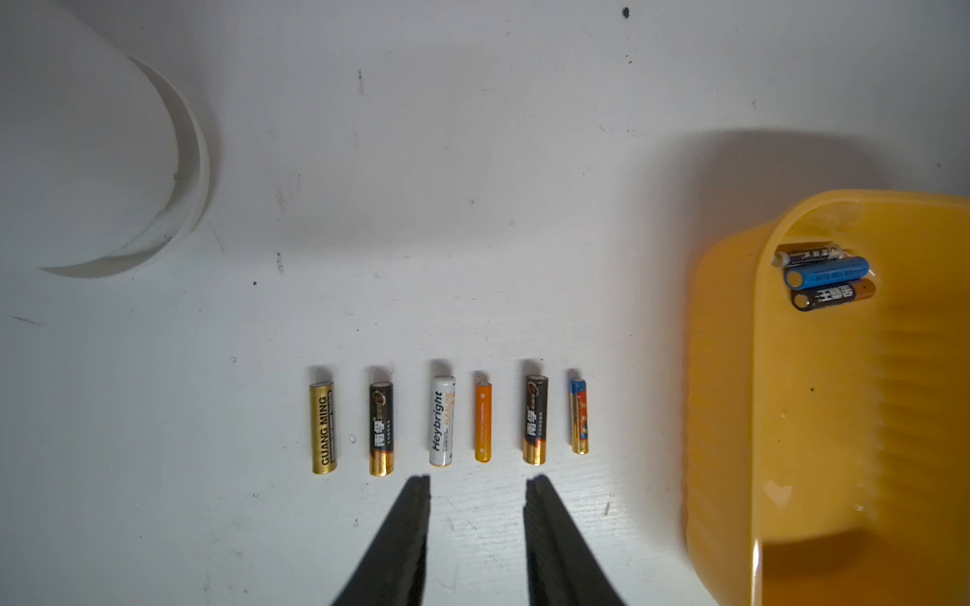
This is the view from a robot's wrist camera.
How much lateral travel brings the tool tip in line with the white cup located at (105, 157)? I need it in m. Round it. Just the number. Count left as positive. 0.17
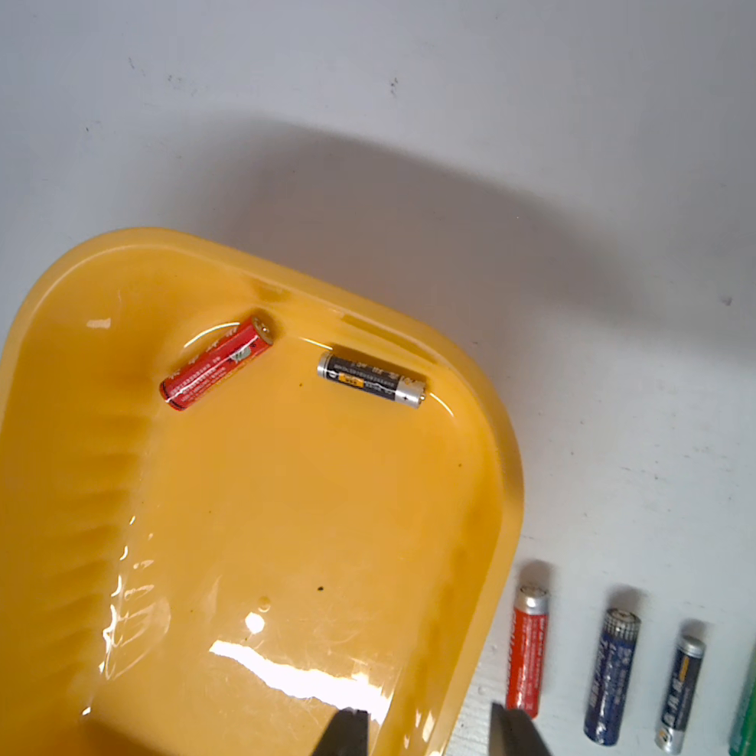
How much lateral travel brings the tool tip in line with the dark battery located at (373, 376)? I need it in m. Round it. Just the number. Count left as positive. 0.02
